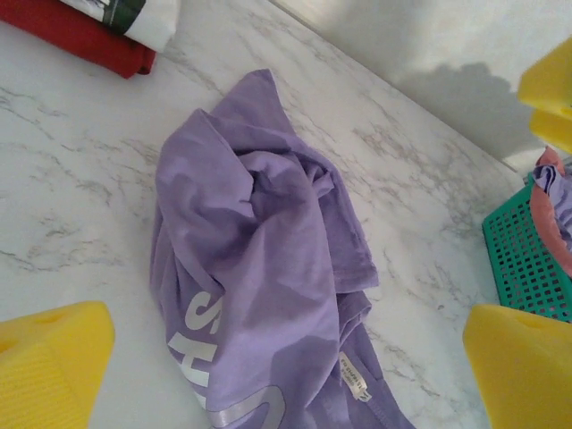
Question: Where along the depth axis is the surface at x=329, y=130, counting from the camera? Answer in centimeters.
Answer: Approximately 45.9cm.

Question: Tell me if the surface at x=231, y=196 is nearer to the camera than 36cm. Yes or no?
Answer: yes

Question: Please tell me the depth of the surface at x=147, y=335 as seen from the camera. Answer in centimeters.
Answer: Its depth is about 24.0cm.

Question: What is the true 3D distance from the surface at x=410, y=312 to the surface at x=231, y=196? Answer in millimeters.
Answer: About 271mm apart.

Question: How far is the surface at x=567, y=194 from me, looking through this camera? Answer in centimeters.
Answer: Approximately 52.3cm.

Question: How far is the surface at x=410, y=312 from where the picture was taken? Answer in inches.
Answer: The surface at x=410, y=312 sits about 15.9in away.

